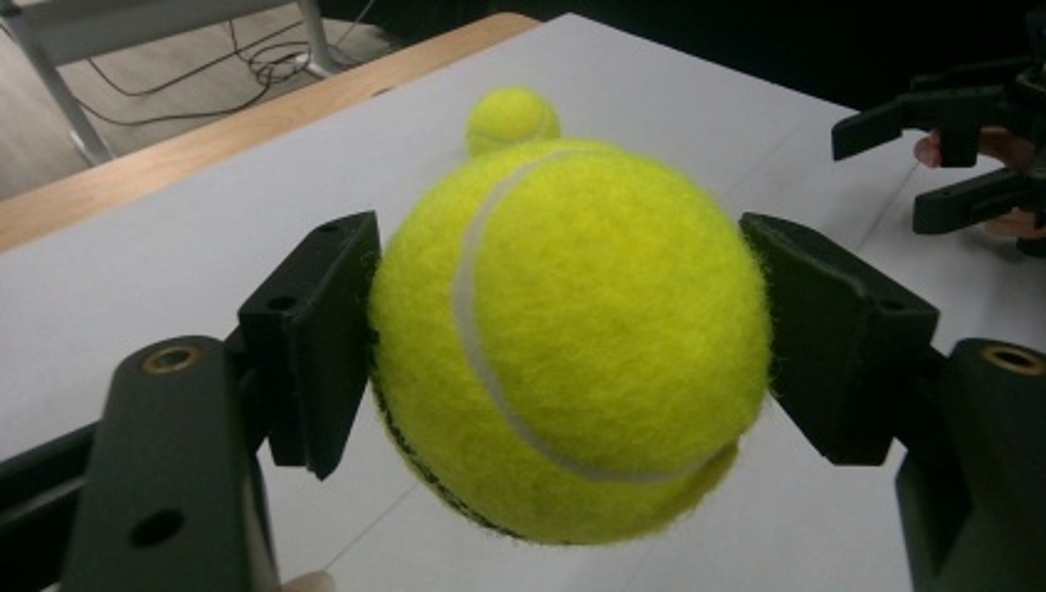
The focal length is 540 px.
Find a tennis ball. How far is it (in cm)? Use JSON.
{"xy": [571, 319], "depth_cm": 7.2}
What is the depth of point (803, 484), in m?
0.236
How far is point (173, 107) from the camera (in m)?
1.783
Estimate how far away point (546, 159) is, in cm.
8.6
